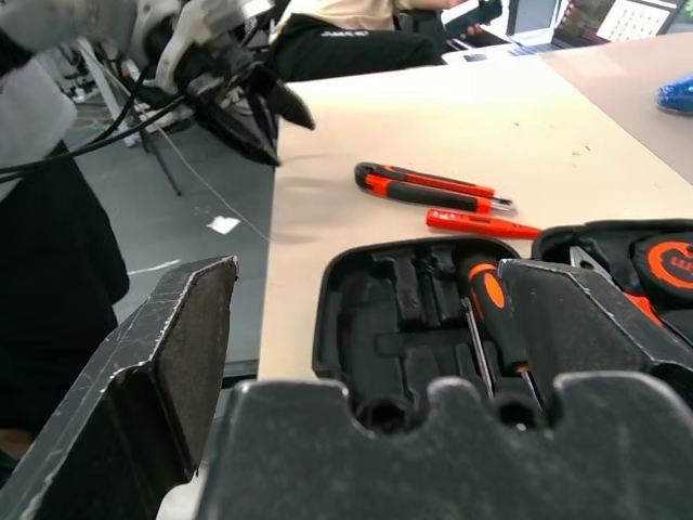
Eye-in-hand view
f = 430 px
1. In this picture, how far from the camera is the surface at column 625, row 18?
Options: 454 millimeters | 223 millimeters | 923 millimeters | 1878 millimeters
923 millimeters
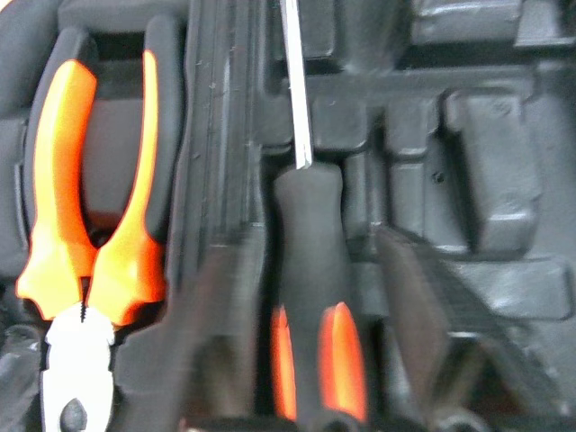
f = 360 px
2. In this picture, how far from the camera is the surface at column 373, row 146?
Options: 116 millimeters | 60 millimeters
116 millimeters
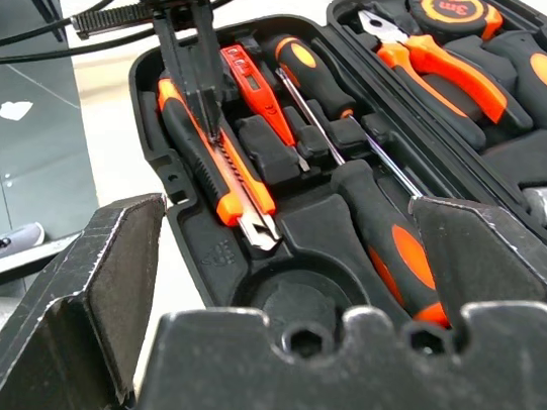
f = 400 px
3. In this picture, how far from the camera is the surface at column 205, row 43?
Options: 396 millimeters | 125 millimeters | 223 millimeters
223 millimeters
